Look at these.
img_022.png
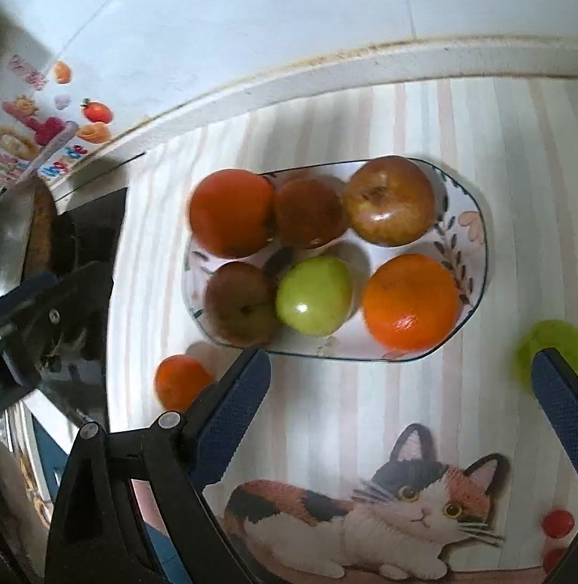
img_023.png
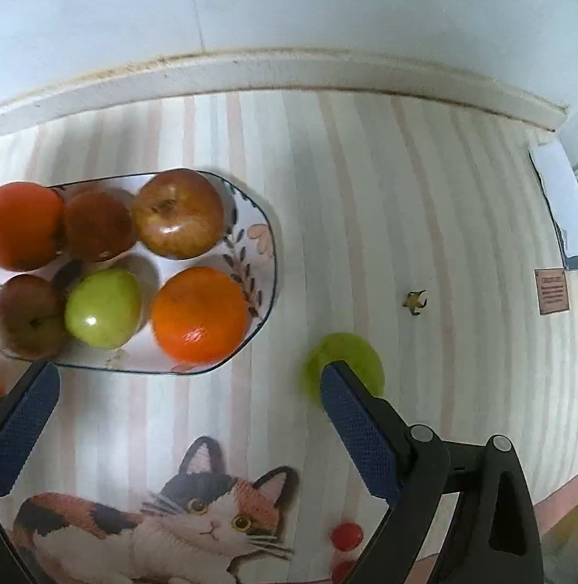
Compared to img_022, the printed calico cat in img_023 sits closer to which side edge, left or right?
left

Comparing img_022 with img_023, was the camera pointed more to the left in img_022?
yes

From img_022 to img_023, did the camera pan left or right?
right

